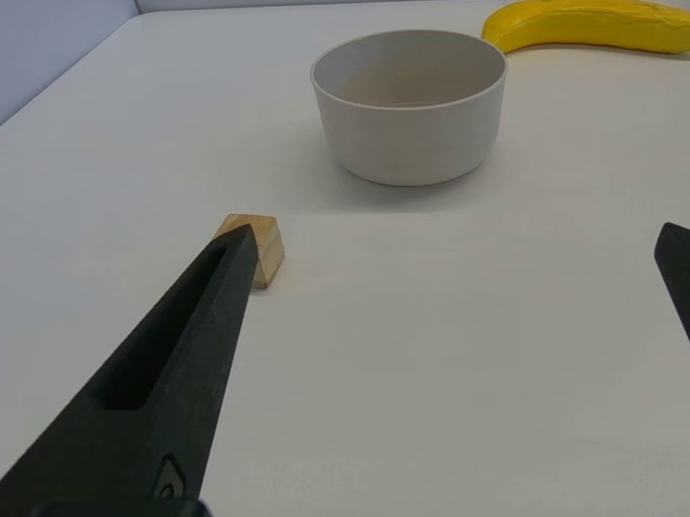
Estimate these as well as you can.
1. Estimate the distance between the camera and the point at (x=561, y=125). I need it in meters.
0.333
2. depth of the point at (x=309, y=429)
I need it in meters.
0.218
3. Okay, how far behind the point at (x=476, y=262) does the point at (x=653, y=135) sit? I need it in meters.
0.045
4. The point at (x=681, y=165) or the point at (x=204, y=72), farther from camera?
point at (x=204, y=72)
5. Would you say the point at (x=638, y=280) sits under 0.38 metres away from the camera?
yes
